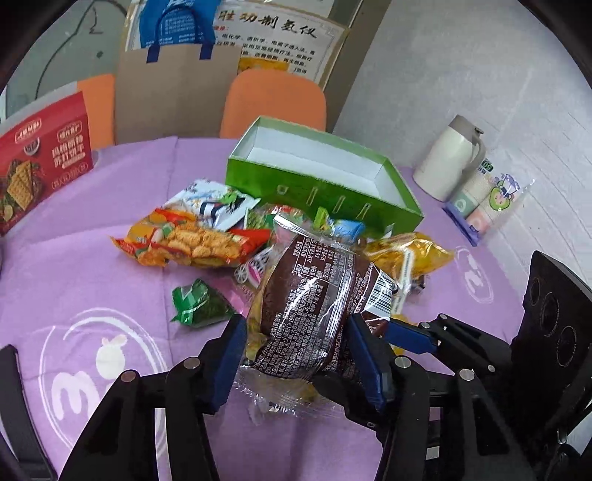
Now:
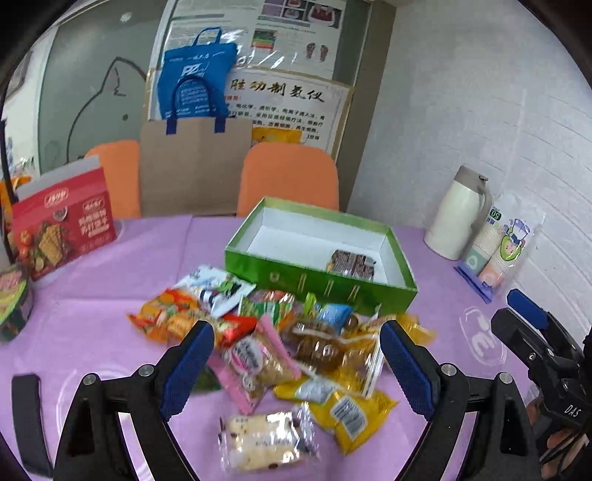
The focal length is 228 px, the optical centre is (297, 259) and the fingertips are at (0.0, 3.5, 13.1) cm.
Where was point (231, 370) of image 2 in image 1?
[248, 287]
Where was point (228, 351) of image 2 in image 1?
[244, 267]
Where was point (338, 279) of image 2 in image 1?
[350, 195]
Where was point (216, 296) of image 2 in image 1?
[220, 208]
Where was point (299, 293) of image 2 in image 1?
[308, 208]
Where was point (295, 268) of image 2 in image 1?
[309, 179]
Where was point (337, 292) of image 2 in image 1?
[346, 210]
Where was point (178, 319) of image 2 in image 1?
[181, 232]
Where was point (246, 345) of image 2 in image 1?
[268, 255]
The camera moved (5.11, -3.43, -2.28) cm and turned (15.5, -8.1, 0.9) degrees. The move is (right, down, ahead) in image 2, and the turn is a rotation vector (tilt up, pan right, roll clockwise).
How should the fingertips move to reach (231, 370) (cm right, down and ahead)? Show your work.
In image 1: (248, 287)
Lens distortion: too large to triangulate
Depth ≈ 20.1 cm
Right of the camera ≈ -6.5 cm
Down from the camera ≈ 10.9 cm
Offset = (right, down, depth) - fingertips = (-6.5, 10.9, 20.1) - (0.0, 3.5, 13.1) = (-6.5, 7.4, 7.0) cm
Between the fingers? no
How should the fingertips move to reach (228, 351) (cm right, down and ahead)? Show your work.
In image 1: (244, 267)
Lens distortion: too large to triangulate
Depth ≈ 20.8 cm
Right of the camera ≈ -6.9 cm
Down from the camera ≈ 9.1 cm
Offset = (right, down, depth) - fingertips = (-6.9, 9.1, 20.8) - (0.0, 3.5, 13.1) = (-6.9, 5.6, 7.7) cm
Between the fingers? no
